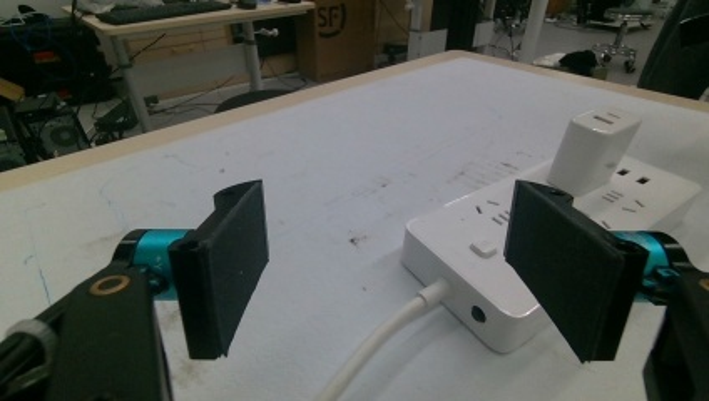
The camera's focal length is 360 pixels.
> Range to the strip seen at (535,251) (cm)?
9.3
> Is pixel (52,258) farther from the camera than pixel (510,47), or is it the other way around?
pixel (510,47)
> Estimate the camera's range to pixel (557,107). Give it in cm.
46.6
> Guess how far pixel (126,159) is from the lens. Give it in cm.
35.6
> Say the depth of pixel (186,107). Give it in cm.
223.2
